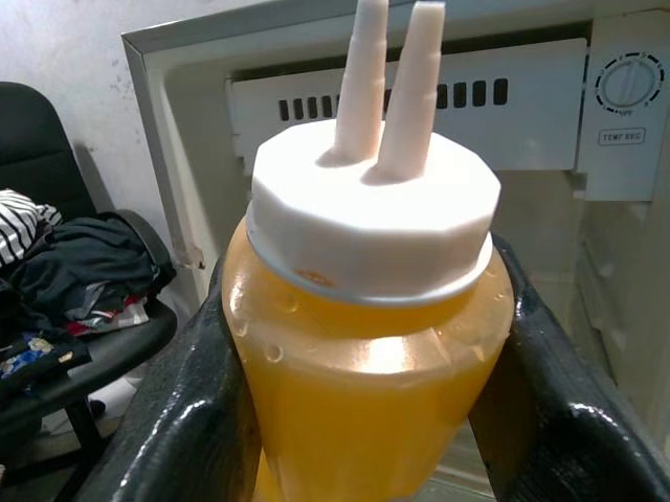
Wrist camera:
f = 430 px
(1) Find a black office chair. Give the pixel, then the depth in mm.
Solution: 141,332, 911 millimeters
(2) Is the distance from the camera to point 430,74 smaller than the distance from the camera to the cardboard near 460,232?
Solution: Can't see any cardboard
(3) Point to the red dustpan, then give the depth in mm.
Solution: Not found
